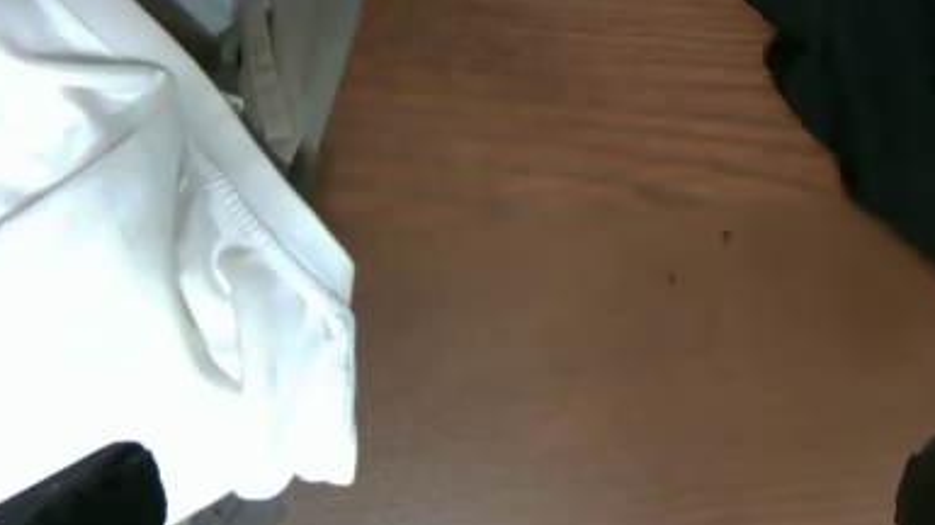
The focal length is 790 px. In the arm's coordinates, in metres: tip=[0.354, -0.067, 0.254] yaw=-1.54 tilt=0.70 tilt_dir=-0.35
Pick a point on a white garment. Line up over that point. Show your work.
White garment: at (52, 273)
Going straight down, the gripper lands at: (349, 387)
Offset right in the image ≈ -0.093 m
Offset up in the image ≈ 0.036 m
Image right, in the arm's axes = (cos(yaw), sin(yaw)) = (cos(-1.54), sin(-1.54)) = (0.031, -1.000)
Image up, in the arm's axes = (-sin(yaw), cos(yaw)) = (1.000, 0.031)
Move = offset right · image right + offset up · image up = -0.093 · (0.031, -1.000) + 0.036 · (1.000, 0.031) = (0.033, 0.094) m
Target = tip + move = (0.354, -0.067) + (0.033, 0.094) = (0.387, 0.027) m
Length of the move = √(0.033² + 0.094²) = 0.100 m
Lined up before the move (within 0.02 m)? 0.100 ≥ 0.02, so no
